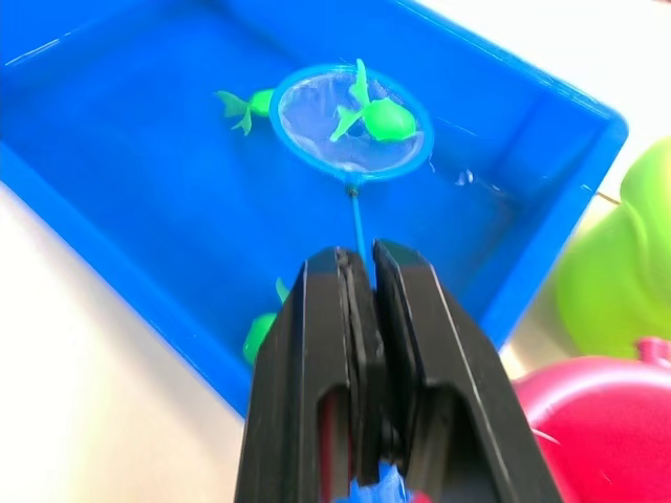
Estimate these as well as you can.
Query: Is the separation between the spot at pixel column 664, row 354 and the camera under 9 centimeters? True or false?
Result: false
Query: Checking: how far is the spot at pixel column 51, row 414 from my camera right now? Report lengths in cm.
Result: 17.3 centimeters
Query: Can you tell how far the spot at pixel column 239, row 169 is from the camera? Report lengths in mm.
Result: 223 millimeters
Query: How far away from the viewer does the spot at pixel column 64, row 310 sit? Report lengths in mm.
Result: 195 millimeters
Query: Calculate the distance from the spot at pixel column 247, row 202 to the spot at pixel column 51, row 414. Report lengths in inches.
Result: 5.0 inches
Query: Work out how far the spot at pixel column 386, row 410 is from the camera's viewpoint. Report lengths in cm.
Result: 6.3 centimeters
